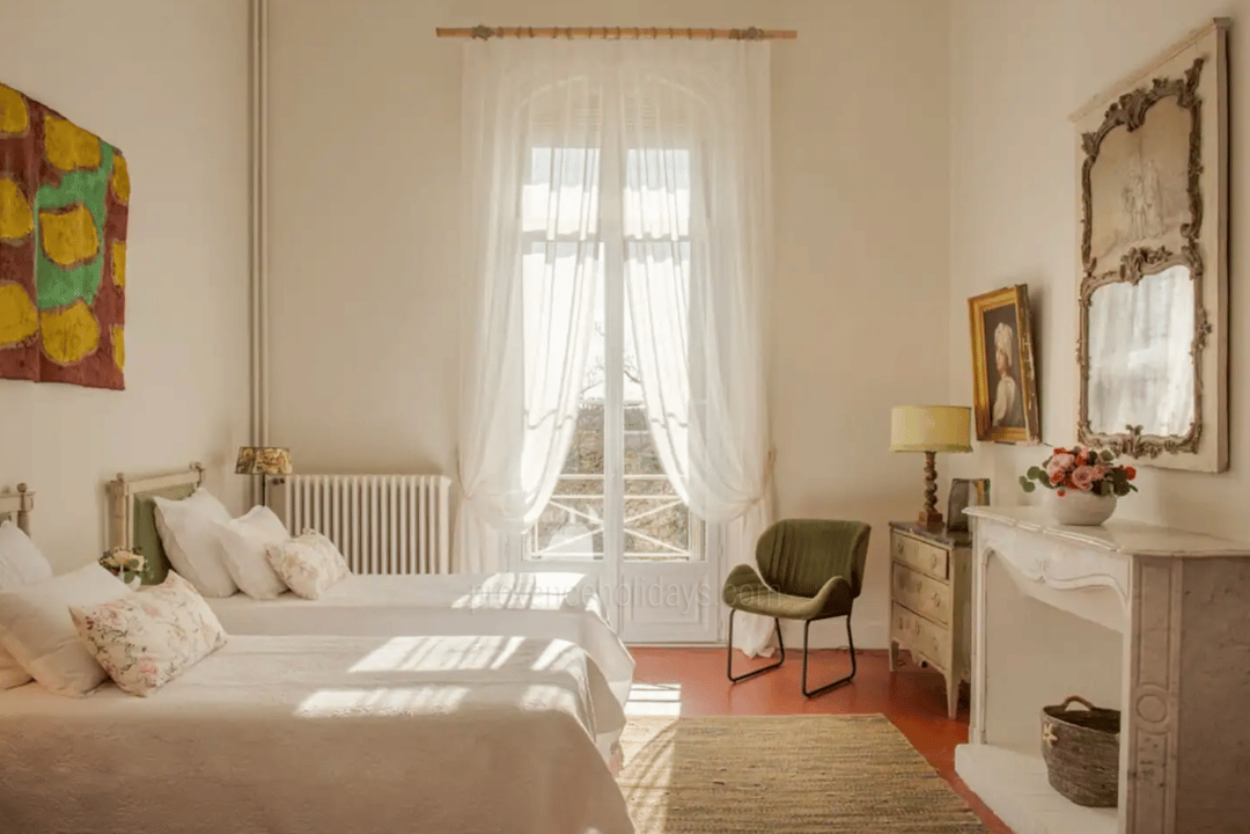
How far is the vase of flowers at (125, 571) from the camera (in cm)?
394.9
